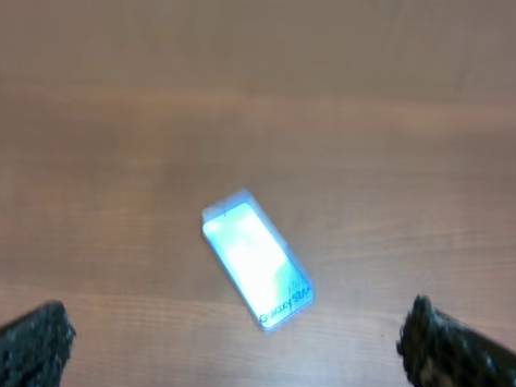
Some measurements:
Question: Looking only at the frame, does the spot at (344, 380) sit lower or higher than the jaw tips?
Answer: In the frame, the spot at (344, 380) appears lower than the jaw tips.

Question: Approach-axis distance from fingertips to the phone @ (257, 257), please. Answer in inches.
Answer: The phone @ (257, 257): 11.6in.

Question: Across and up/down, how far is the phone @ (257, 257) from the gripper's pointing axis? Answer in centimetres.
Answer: Shift 1.8cm right and 19.1cm down.

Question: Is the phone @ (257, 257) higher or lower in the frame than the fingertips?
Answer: In the frame, the phone @ (257, 257) appears higher than the fingertips.

